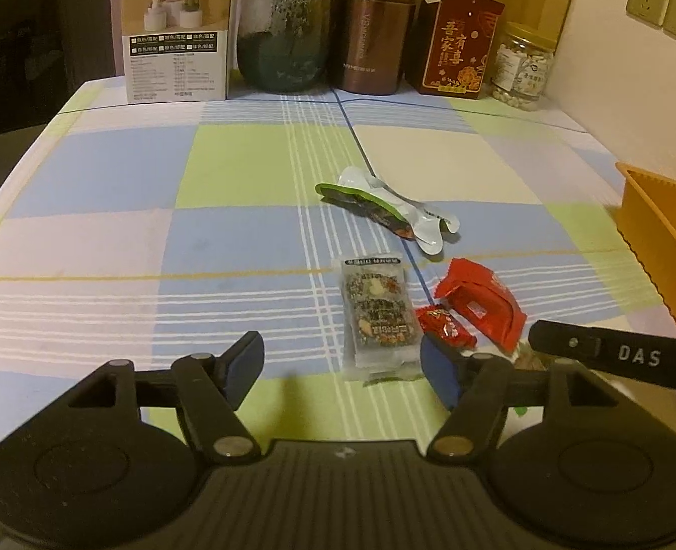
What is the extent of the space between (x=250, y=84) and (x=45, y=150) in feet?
0.914

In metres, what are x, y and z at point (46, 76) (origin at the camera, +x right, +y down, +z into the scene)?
(-0.530, -0.343, 0.451)

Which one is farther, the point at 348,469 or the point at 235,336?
the point at 235,336

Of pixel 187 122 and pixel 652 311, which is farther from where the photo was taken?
pixel 187 122

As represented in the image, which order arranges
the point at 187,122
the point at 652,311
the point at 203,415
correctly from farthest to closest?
the point at 187,122, the point at 652,311, the point at 203,415

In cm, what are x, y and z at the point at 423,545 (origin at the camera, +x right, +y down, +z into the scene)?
(1.1, 3.8, 4.1)

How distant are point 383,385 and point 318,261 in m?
0.098

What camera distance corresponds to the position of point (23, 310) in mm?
187

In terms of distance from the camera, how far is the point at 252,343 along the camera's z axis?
0.415 feet

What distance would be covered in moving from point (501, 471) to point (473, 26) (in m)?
0.559

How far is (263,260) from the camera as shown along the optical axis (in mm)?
251

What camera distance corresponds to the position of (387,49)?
434 millimetres

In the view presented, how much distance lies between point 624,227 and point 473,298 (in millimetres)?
254

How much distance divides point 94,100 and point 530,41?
0.657m

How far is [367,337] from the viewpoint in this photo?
0.649 ft

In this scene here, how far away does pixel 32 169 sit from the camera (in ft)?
0.931

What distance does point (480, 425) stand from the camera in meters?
0.068

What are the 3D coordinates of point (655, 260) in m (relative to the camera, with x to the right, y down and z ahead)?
(0.311, -0.007, 0.271)

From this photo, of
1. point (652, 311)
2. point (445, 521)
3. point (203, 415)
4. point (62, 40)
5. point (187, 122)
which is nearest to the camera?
point (445, 521)

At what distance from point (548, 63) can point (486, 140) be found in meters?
0.243

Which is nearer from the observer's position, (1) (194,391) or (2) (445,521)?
(2) (445,521)

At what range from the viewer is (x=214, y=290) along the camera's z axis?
228mm

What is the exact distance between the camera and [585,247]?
0.997 feet
